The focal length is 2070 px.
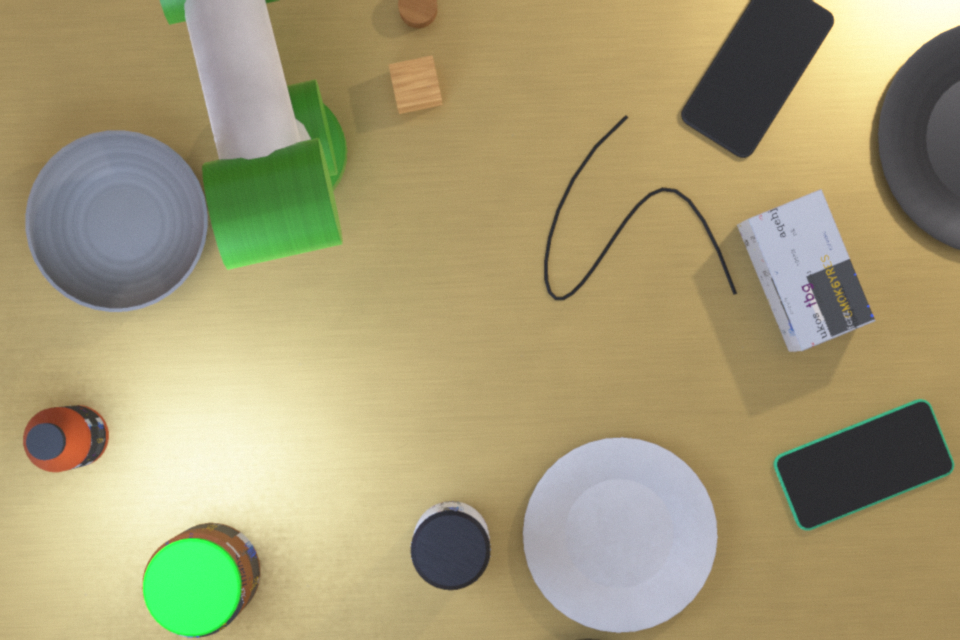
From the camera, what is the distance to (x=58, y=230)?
1.813 m

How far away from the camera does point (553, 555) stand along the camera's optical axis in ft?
5.949

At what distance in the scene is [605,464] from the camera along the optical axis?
1.815 m

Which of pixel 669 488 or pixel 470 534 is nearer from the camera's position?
pixel 470 534

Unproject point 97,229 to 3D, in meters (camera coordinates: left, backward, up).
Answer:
(0.336, -1.823, 0.080)

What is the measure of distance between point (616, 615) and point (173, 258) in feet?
1.631

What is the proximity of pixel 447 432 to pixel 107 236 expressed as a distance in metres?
0.345

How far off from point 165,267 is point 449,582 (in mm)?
379

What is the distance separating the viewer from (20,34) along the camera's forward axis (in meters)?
1.831

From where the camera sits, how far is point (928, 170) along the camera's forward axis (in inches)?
71.94

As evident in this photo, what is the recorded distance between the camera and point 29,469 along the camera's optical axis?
182.2cm

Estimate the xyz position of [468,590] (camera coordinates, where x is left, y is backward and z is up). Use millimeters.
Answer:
(10, -1822, -238)

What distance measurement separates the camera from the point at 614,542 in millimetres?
1820

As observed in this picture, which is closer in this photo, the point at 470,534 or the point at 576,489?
the point at 470,534

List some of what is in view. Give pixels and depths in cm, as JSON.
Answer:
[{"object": "bowl", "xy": [116, 221], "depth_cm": 182.4}, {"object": "block", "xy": [415, 84], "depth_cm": 179.3}]

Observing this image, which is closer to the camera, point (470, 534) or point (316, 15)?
point (470, 534)

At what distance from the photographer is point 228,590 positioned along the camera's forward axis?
1682 millimetres

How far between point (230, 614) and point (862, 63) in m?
0.730
